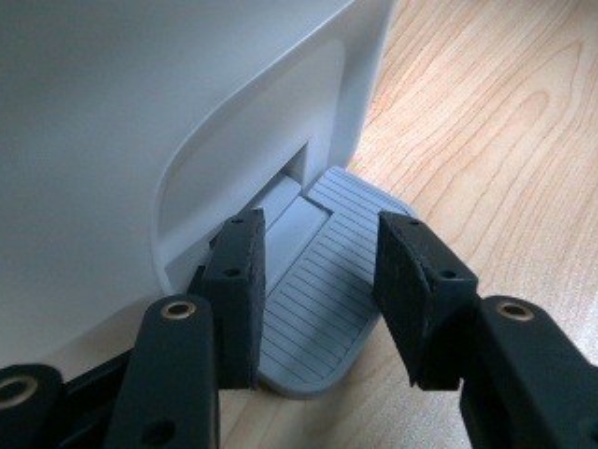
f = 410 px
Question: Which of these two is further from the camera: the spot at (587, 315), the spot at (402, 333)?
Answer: spot at (587, 315)

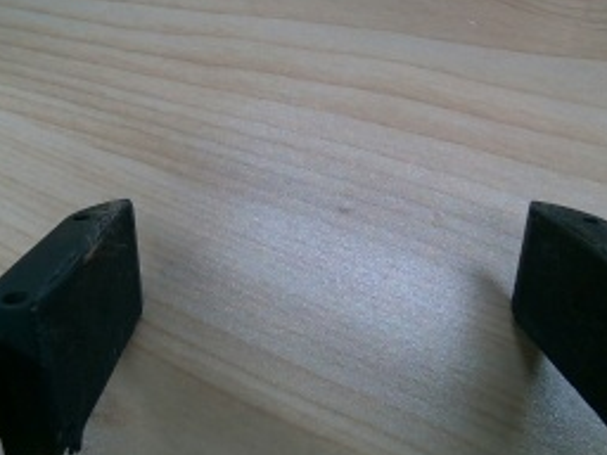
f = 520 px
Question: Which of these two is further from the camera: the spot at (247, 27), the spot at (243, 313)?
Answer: spot at (247, 27)

